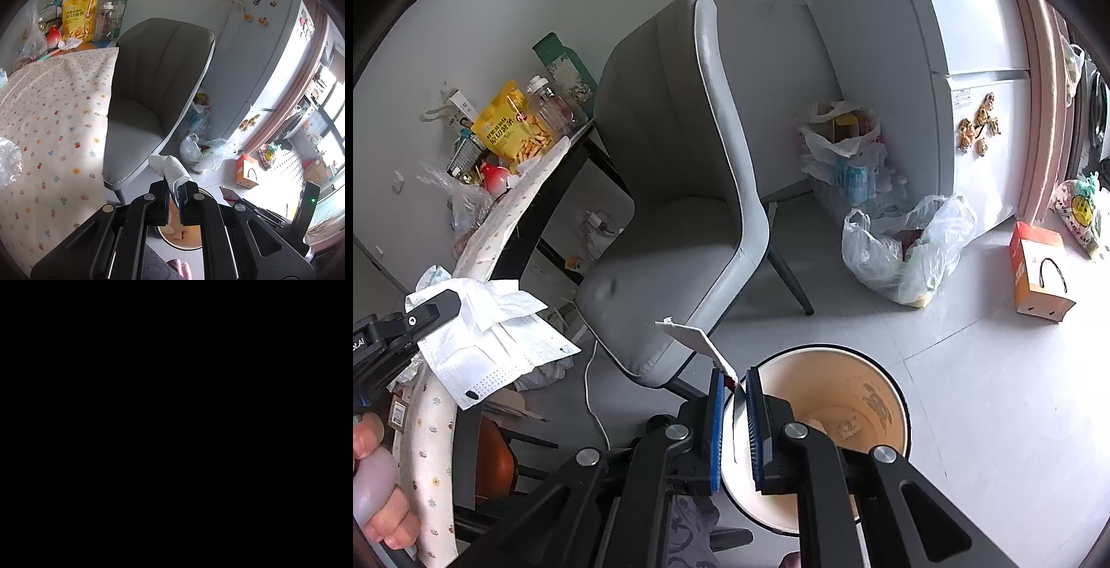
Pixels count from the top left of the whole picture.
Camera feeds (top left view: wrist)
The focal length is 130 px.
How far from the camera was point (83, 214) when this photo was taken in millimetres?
83

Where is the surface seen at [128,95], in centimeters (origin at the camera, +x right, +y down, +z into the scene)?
(-23.4, -22.6, 65.4)

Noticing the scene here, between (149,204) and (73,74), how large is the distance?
311 mm

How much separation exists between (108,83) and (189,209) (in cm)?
25.4

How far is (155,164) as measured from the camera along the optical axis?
0.135 meters

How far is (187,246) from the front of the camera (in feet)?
1.153

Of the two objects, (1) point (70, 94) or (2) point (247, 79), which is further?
(2) point (247, 79)

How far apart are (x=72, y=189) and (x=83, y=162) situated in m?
0.031

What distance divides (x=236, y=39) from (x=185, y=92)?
2.195 ft

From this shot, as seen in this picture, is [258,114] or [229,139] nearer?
[258,114]

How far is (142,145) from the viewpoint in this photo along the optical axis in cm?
49.8

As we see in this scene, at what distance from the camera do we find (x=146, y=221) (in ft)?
0.211

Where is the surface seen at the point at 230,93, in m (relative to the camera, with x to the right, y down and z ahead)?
(0.405, -0.311, 0.832)

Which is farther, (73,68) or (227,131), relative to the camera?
(227,131)

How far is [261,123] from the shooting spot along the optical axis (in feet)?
3.000

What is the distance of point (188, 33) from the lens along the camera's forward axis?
425 millimetres

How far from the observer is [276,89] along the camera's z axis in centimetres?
62.8
